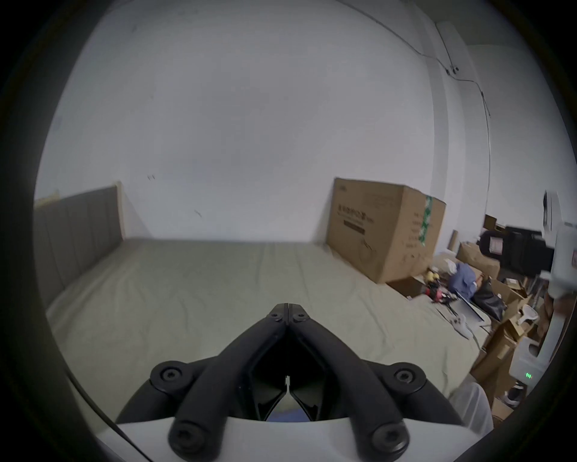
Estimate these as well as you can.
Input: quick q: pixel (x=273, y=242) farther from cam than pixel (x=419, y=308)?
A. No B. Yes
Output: B. Yes
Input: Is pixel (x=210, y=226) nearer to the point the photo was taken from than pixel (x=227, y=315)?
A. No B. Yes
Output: A. No
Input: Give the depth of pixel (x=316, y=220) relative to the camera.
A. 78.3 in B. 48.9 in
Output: B. 48.9 in
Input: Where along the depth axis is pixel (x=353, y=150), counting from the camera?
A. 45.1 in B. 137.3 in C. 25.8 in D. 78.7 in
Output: A. 45.1 in
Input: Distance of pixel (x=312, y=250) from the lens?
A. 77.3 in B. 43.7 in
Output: B. 43.7 in
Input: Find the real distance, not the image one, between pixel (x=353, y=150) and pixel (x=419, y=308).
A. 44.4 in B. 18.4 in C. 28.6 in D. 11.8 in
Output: A. 44.4 in
